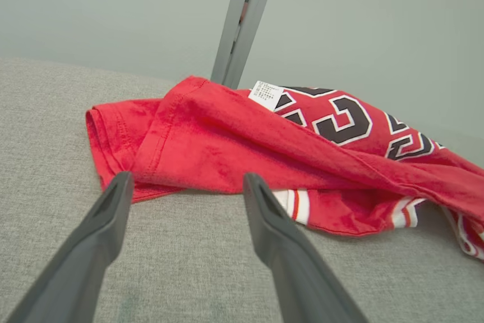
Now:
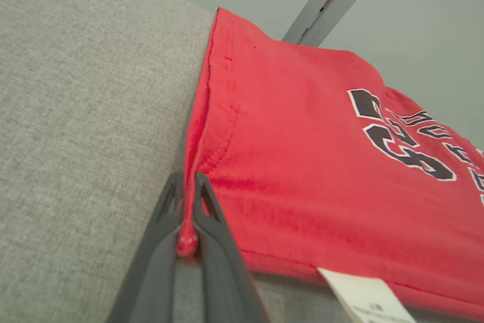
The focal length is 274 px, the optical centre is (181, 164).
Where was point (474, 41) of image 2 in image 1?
[368, 24]
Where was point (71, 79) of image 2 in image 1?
[20, 156]
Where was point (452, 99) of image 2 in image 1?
[373, 74]
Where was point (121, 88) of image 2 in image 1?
[55, 153]
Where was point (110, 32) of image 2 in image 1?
[45, 118]
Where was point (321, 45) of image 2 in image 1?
[245, 66]
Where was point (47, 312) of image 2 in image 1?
[19, 285]
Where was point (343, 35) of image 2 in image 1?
[260, 53]
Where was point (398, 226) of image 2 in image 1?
hidden
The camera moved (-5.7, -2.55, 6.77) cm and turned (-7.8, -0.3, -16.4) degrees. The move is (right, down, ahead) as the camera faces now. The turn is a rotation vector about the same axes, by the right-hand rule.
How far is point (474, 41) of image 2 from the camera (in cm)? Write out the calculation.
Same point in image 1: (368, 24)
Lens distortion: too large to triangulate
Depth ≈ 50.0 cm
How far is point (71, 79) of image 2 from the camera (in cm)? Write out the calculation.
Same point in image 1: (20, 156)
Lens distortion: small
Without the rotation = (20, 156) rotated by (7.8, 0.3, 16.4) degrees = (32, 73)
Shift in x = 32 − 71 = -39 px
Pixels from centre = 32 − 181 = -149 px
Depth = (focal length × move right − pixels from centre × move ahead) / shift = (274 × (-5.7) − (-149) × 6.77) / (-39) = (-1561.8 − (-1008.73)) / (-39) = -553.07 / (-39) = 14.2 cm
